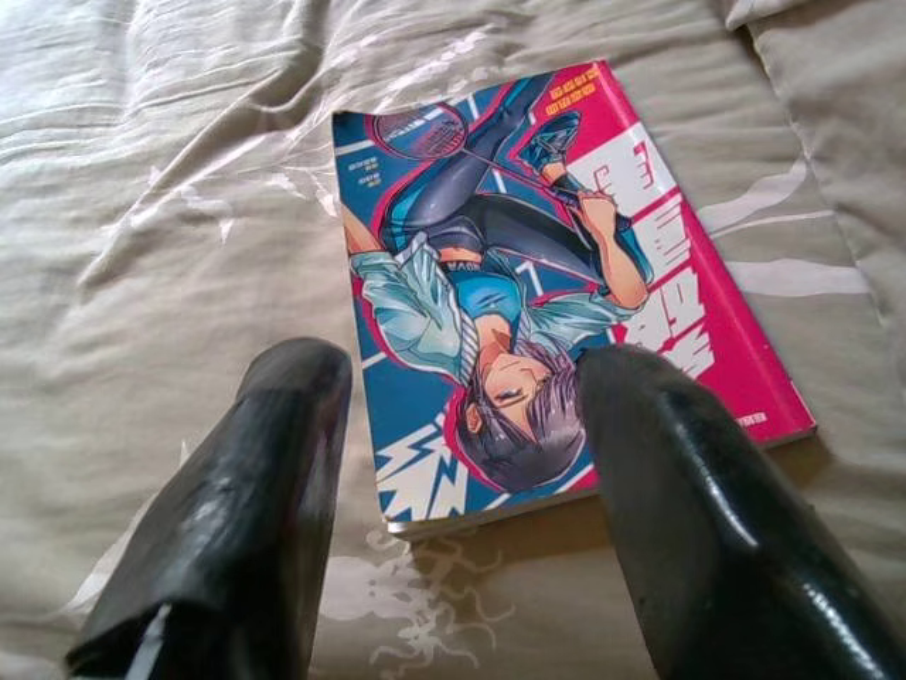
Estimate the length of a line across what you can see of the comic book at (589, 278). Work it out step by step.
Actual size ≈ 14.3 cm
Edges: (359, 328), (716, 251)
Size in the image = √((716 - 359)² + (328 - 251)²) = 365 px
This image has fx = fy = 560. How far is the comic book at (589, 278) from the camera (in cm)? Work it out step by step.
Depth = focal length · actual size / size in the image = 560 · 14.3 / 365 = 21.9 cm
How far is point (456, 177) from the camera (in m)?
0.262
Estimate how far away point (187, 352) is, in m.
0.264
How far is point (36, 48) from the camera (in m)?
0.430
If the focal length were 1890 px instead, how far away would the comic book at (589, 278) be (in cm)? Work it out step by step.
Depth = focal length · actual size / size in the image = 1890 · 14.3 / 365 = 74.0 cm
